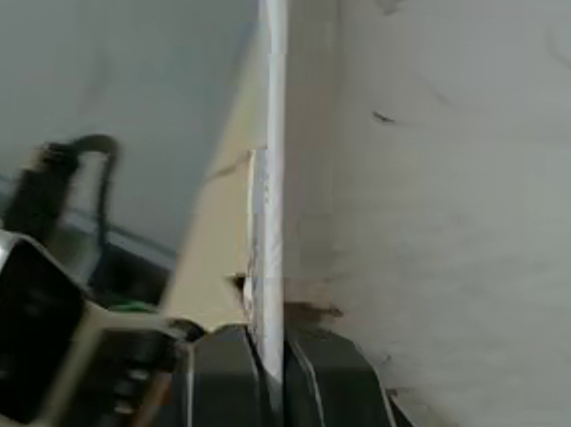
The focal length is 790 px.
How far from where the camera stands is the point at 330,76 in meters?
0.140

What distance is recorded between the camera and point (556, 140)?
146 mm

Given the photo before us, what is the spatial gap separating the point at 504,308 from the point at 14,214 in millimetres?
137

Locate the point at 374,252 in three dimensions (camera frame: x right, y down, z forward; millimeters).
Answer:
(14, 6, 126)

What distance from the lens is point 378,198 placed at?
131mm

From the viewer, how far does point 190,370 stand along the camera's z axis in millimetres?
77

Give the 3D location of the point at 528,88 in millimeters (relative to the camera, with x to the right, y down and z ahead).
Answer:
(43, -22, 151)

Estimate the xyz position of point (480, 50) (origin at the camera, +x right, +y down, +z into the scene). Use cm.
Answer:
(3.5, -2.9, 15.2)

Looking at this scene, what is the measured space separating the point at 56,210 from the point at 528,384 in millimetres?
141

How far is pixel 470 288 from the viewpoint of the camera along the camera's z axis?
0.128 metres

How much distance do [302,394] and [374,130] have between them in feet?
0.238

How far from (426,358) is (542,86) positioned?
0.060 meters

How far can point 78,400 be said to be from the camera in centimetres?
20.7

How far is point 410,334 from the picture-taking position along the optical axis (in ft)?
0.396

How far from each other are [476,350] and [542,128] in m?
0.046

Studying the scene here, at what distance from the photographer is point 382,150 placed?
5.34 inches

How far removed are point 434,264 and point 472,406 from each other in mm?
23

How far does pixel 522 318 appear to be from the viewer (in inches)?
5.01
